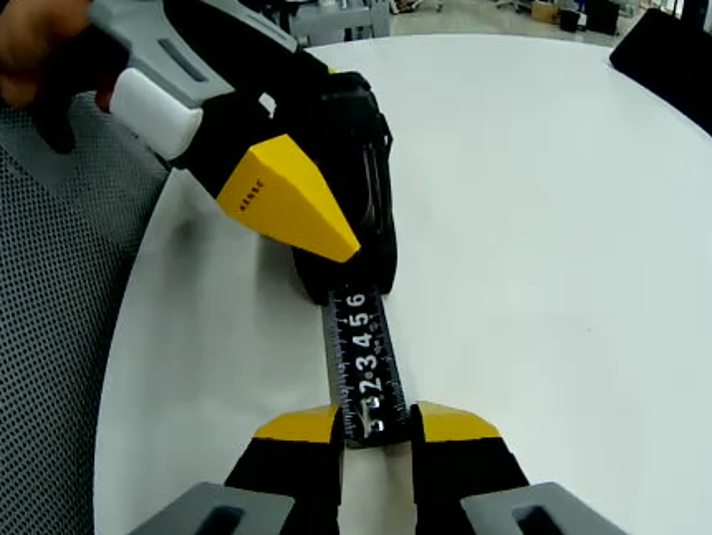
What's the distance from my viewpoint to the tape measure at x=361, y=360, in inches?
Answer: Its depth is about 5.0 inches.
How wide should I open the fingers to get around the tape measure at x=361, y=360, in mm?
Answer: I'd say 23 millimeters.
